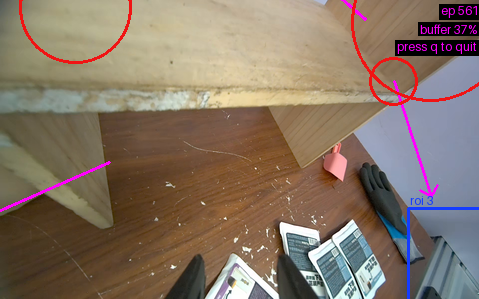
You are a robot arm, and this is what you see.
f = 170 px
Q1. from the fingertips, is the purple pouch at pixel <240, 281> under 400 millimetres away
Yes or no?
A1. yes

